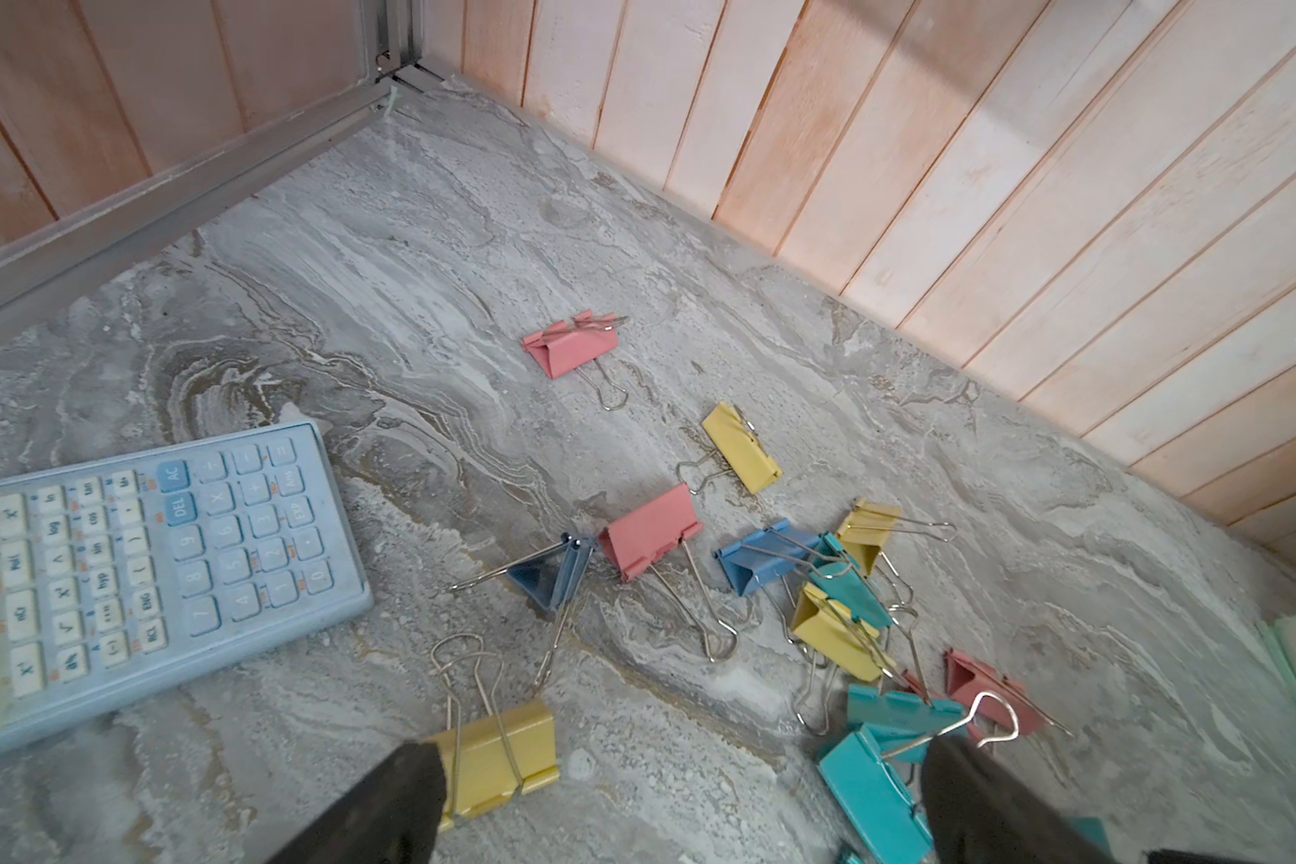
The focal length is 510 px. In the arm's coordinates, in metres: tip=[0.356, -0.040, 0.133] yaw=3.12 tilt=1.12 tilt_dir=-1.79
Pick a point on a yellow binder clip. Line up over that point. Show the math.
Yellow binder clip: pixel (503, 758)
Where the gripper would land: (563, 803)
Gap right in the picture ≈ -0.025 m
Gap up in the picture ≈ 0.010 m
Picture right, in the arm's axes = (cos(yaw), sin(yaw)) = (cos(3.12), sin(3.12)) = (-1.000, 0.022)
Picture up, in the arm's axes = (-sin(yaw), cos(yaw)) = (-0.022, -1.000)
Move = gap right * picture right + gap up * picture up = -0.025 * (-1.000, 0.022) + 0.010 * (-0.022, -1.000) = (0.025, -0.011) m
Target = tip + move = (0.356, -0.040) + (0.025, -0.011) = (0.381, -0.051) m
Length of the move = sqrt(0.025^2 + (-0.011)^2) = 0.027 m
Lined up already (within 0.02 m)? 0.027 >= 0.02, so no
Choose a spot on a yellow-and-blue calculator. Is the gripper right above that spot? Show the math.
Yellow-and-blue calculator: pixel (146, 570)
Where the gripper would land: (563, 803)
Gap right in the picture ≈ -0.143 m
Gap up in the picture ≈ 0.055 m
Picture right, in the arm's axes = (cos(yaw), sin(yaw)) = (cos(3.12), sin(3.12)) = (-1.000, 0.022)
Picture up, in the arm's axes = (-sin(yaw), cos(yaw)) = (-0.022, -1.000)
Move = gap right * picture right + gap up * picture up = -0.143 * (-1.000, 0.022) + 0.055 * (-0.022, -1.000) = (0.142, -0.058) m
Target = tip + move = (0.356, -0.040) + (0.142, -0.058) = (0.498, -0.098) m
Length of the move = sqrt(0.142^2 + (-0.058)^2) = 0.153 m
Lined up (within 0.02 m)? 0.153 >= 0.02, so no
